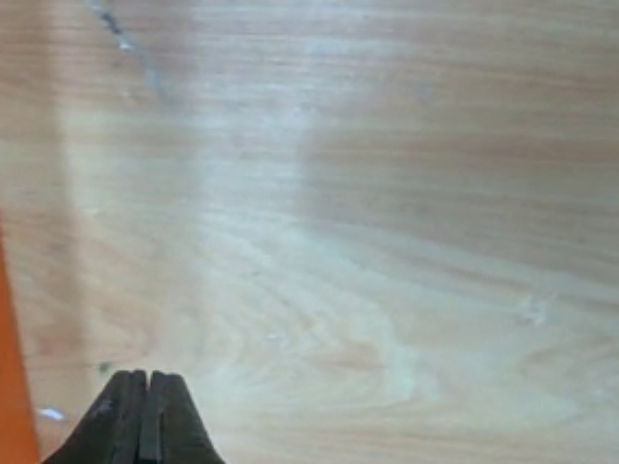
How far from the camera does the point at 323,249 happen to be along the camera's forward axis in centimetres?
17.8

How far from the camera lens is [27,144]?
0.188 metres

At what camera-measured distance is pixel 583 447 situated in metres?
0.180

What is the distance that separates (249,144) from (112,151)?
0.097 ft

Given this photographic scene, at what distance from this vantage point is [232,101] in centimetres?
16.8

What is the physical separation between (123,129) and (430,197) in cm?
6.0

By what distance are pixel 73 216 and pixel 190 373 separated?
4.3cm

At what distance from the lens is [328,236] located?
0.578ft

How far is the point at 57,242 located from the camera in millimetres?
199

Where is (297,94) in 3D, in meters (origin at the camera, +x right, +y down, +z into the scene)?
(-0.003, -0.024, 0.164)

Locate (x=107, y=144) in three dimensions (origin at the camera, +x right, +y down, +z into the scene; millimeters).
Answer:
(-40, -17, 182)

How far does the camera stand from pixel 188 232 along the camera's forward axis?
186mm

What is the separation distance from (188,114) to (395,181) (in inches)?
1.56

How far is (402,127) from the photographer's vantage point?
16.1 centimetres

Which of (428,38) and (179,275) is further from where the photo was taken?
(179,275)

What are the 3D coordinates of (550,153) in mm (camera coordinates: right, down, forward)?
(38, -12, 155)

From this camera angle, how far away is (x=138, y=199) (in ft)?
0.610

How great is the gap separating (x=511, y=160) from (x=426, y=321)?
0.120ft

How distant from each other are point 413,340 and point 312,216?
31 millimetres
